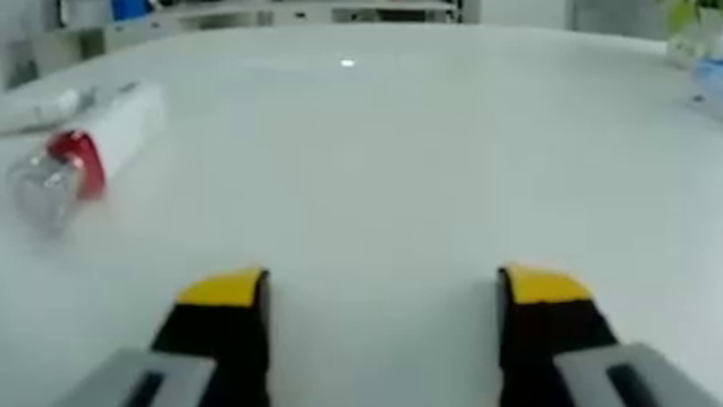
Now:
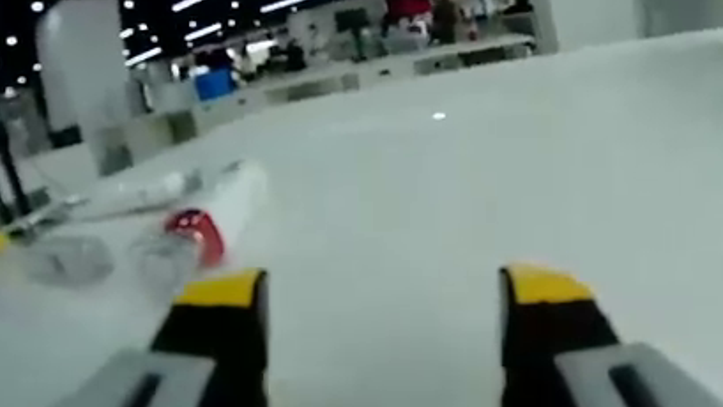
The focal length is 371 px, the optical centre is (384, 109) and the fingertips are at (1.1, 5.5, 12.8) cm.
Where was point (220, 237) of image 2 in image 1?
[101, 164]
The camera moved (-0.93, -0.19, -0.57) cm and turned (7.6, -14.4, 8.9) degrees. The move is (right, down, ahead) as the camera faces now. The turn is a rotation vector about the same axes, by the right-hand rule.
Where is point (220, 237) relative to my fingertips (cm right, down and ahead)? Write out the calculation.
In image 1: (101, 164)
Lens distortion: too large to triangulate
Depth ≈ 20.7 cm
Right of the camera ≈ -10.3 cm
Down from the camera ≈ 8.0 cm
From the fingertips = (right, down, depth) − fingertips = (-10.3, 8.0, 20.7) − (1.1, 5.5, 12.8) = (-11.4, 2.5, 7.9) cm
Would the fingertips close on that exact spot? no
